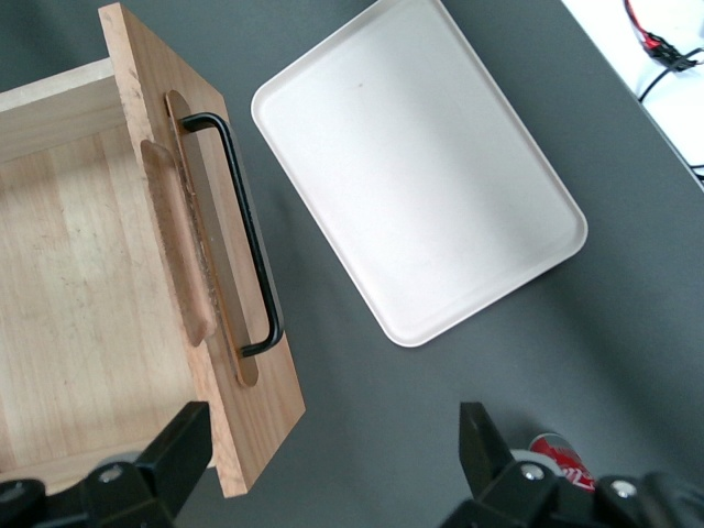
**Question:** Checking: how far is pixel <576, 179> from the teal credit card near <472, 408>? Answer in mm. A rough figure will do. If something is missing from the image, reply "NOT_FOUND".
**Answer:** NOT_FOUND

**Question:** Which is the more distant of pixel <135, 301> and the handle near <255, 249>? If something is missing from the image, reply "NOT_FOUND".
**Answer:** Farther: pixel <135, 301>

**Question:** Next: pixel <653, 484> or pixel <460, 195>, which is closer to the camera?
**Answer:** It looks like pixel <653, 484> is nearer.

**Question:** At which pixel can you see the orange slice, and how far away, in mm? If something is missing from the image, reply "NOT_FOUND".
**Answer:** NOT_FOUND

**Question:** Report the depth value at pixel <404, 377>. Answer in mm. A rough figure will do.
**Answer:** The depth is 534 millimeters.

